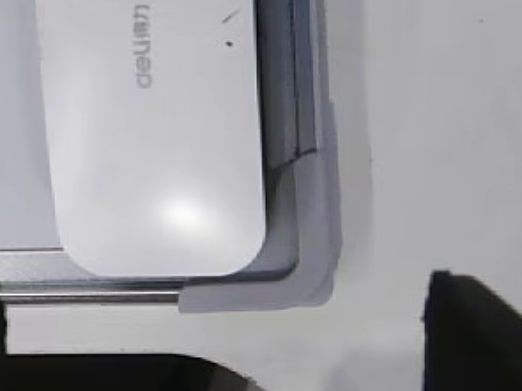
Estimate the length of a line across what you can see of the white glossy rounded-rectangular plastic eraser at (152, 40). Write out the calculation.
True span ~ 5.9 cm
Endpoints: (41, 46), (253, 36)
Apparent span = sqrt((253 - 41)**2 + (46 - 36)**2) = 212 px
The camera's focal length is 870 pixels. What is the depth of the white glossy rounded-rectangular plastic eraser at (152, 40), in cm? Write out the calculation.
Depth = focal length * true span / apparent span = 870 * 5.9 / 212 = 24.2 cm
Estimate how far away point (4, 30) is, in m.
0.278
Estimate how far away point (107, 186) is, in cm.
24.5
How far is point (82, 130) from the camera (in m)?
0.243
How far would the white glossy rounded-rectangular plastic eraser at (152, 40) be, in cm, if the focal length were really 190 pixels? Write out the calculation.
Depth = focal length * true span / apparent span = 190 * 5.9 / 212 = 5.3 cm
